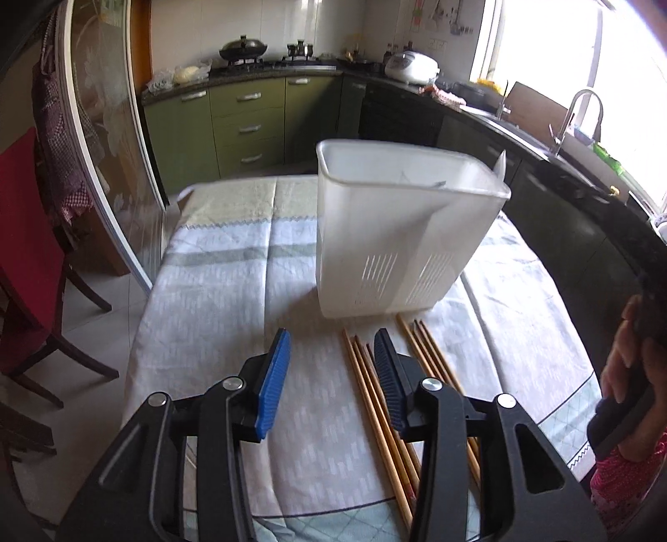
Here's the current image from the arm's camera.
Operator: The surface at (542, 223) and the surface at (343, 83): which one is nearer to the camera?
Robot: Between the surface at (542, 223) and the surface at (343, 83), the one more in the foreground is the surface at (542, 223).
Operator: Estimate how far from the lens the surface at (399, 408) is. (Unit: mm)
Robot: Seen from the camera, the surface at (399, 408) lies at a depth of 73 millimetres.
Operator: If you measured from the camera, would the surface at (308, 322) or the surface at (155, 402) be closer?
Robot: Checking the surface at (308, 322) against the surface at (155, 402), the one with less depth is the surface at (155, 402).
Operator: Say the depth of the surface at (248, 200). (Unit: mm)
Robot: The z-distance from the camera to the surface at (248, 200) is 378 millimetres.
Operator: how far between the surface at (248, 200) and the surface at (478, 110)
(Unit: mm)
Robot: Going straight from the surface at (248, 200) to the surface at (478, 110) covers 1268 millimetres.
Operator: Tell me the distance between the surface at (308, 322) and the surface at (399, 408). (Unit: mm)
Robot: In the real scene, the surface at (308, 322) and the surface at (399, 408) are separated by 187 millimetres, point to point.
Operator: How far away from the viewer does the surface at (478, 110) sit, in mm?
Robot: The camera is separated from the surface at (478, 110) by 951 millimetres.
